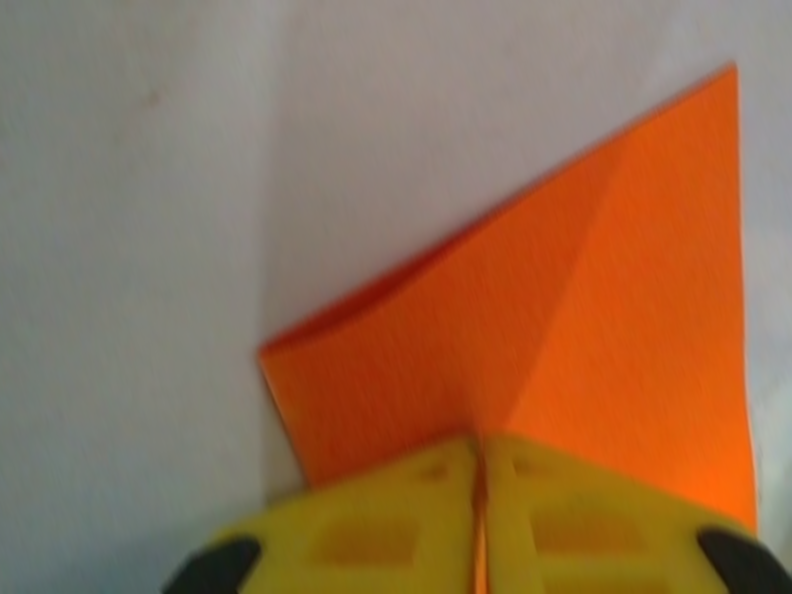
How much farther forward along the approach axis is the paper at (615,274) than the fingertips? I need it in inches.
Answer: 1.0
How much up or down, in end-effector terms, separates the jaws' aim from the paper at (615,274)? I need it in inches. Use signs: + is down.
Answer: -0.7
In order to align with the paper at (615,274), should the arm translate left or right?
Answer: right
